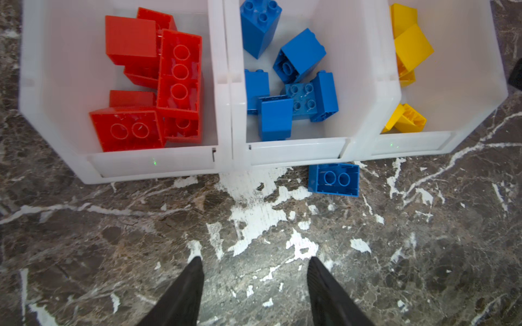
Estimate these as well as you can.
[request] The gripper needs to line up with the small blue plastic brick at pixel (334,179); what side-to-side move does that take? Use a full sentence.
[reply] With respect to the gripper tips, the lateral displacement of the small blue plastic brick at pixel (334,179) is 8.4cm to the right.
[request] Fingertips to the small yellow lego at pixel (412,121): how far? Use a full sentence.
[reply] The separation between the fingertips and the small yellow lego at pixel (412,121) measures 23.1cm.
[request] So how far away from us is the small blue plastic brick at pixel (334,179) in this picture? Use a full sentence.
[reply] The camera sees the small blue plastic brick at pixel (334,179) at a depth of 18.9cm.
